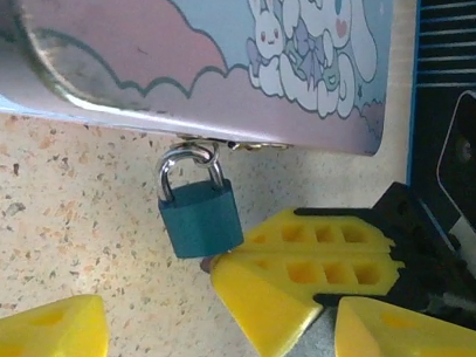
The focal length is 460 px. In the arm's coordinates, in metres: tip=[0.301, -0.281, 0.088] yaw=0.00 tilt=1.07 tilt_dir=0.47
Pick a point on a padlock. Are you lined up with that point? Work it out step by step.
Padlock: pixel (201, 212)
Spot straight below the gripper: (3, 260)
Offset right in the picture: about 0.040 m
Offset up in the picture: about 0.013 m
Picture right, in the arm's axes = (cos(yaw), sin(yaw)) = (cos(0.00), sin(0.00)) = (1.000, 0.000)
Picture up, in the arm's axes = (-sin(yaw), cos(yaw)) = (0.000, 1.000)
Move = offset right * picture right + offset up * picture up = 0.040 * (1.000, 0.000) + 0.013 * (0.000, 1.000) = (0.040, 0.013) m
New position = tip + move = (0.301, -0.281) + (0.040, 0.013) = (0.341, -0.268) m
Distance to move = sqrt(0.040^2 + 0.013^2) = 0.042 m
Lined up (within 0.02 m)? 0.042 >= 0.02, so no
